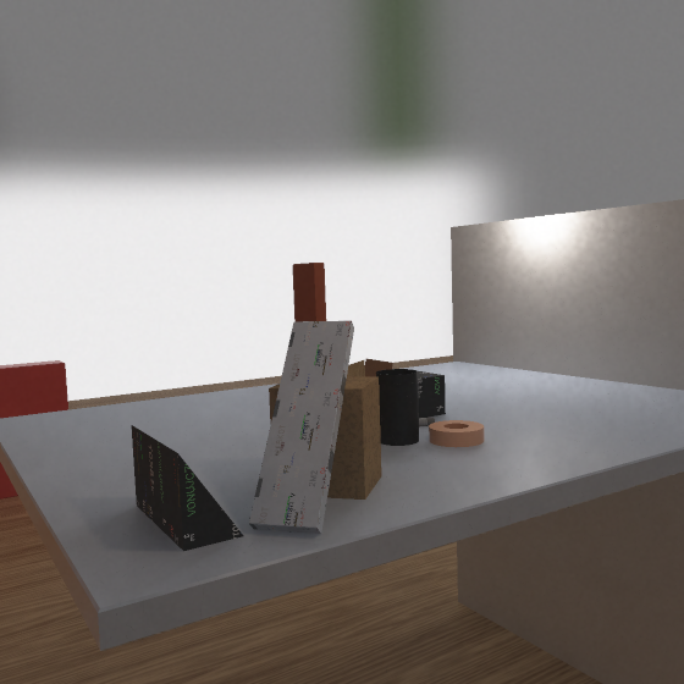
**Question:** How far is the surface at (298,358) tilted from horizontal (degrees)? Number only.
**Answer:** 50

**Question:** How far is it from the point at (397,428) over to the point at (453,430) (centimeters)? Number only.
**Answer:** 7.0

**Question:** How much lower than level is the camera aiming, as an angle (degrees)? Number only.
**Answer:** 5

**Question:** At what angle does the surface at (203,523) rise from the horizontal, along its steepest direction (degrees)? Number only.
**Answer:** 90

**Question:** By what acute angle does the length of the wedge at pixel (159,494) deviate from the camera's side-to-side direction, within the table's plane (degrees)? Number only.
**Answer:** 58

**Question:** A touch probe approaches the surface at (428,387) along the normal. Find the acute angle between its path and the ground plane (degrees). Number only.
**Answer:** 0

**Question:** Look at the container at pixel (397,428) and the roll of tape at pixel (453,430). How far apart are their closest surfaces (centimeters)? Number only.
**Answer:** 1.3

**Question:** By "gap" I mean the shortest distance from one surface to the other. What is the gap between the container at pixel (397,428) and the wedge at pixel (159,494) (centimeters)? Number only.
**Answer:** 27.7

